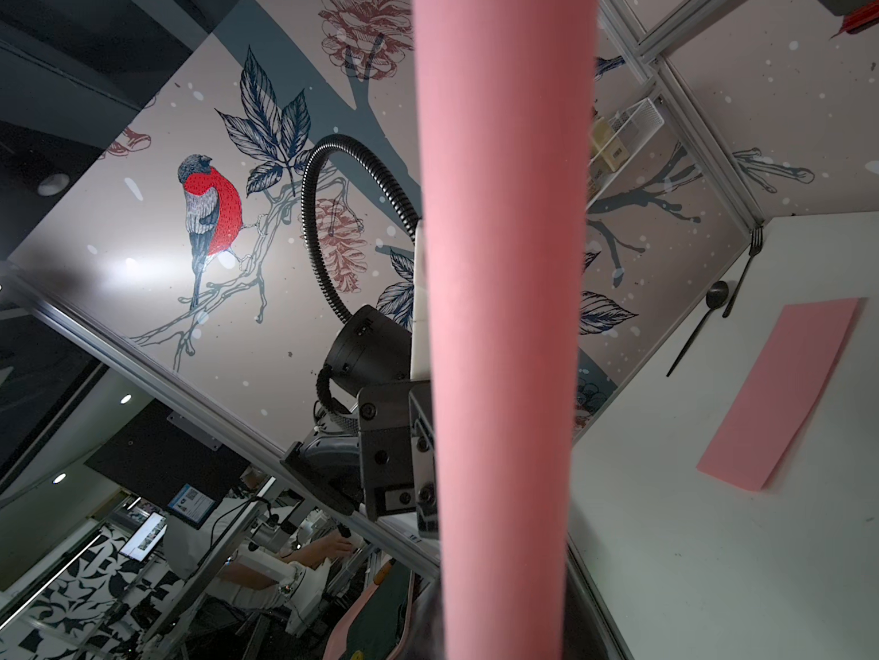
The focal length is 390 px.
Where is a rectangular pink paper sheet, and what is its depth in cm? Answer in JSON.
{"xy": [794, 364], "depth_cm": 55.2}
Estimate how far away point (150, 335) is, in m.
0.67
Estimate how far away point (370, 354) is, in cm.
24.9
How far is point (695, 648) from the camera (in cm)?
42.3
